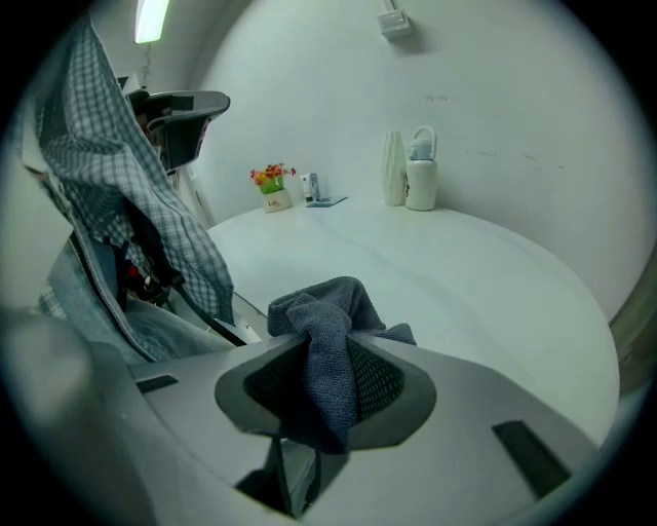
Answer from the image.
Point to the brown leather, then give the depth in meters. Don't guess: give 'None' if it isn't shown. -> None
